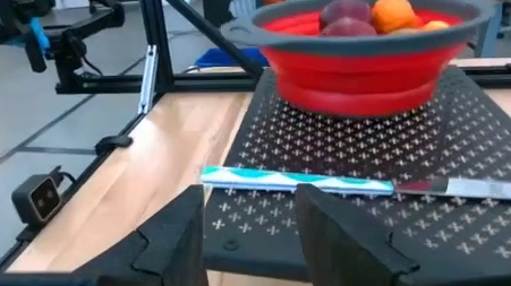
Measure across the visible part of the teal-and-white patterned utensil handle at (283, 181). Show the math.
Physical size: about 11.8 cm
Edge pixels: (202, 175), (394, 191)
Apparent size = sqrt((394 - 202)^2 + (191 - 175)^2) = 193 px
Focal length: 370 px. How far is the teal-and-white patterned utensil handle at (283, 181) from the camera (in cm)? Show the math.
Distance = focal length * physical size / apparent size = 370 * 11.8 / 193 = 22.6 cm
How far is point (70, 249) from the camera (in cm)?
40.5
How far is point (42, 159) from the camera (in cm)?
234.6
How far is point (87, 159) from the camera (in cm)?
229.6
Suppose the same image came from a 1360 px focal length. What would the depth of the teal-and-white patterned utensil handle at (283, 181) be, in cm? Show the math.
Distance = focal length * physical size / apparent size = 1360 * 11.8 / 193 = 83.2 cm
